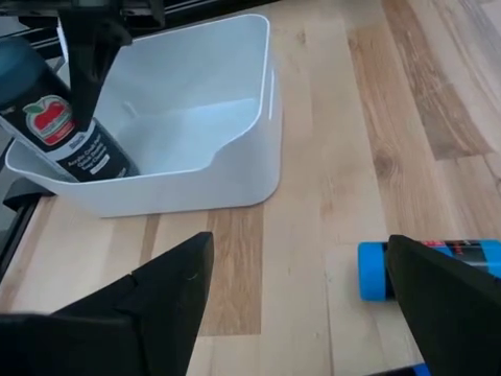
What's the z-distance of the dark bottle at pixel [3, 78] from the camera? A rough figure will do. Reply in plain English.
Answer:
It's roughly 0.19 m from the lens.
The dark bottle at pixel [3, 78], left or right of the fingertips, and how much? A rough figure will do. Reply in plain English.
Answer:
For the dark bottle at pixel [3, 78]: 0.16 m left.
